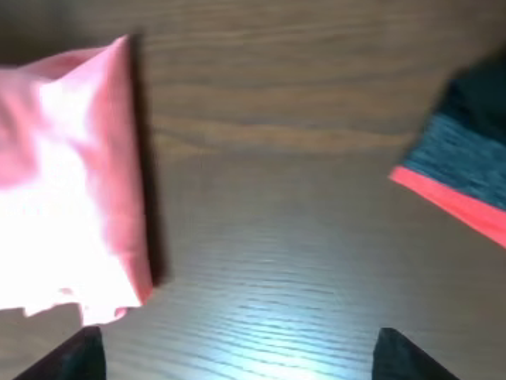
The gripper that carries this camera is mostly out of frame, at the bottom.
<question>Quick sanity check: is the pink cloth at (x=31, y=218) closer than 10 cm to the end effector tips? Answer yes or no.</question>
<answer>No</answer>
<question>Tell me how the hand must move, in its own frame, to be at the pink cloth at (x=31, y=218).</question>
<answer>Left: 15.6 cm, down: 8.6 cm, forward: 23.0 cm</answer>
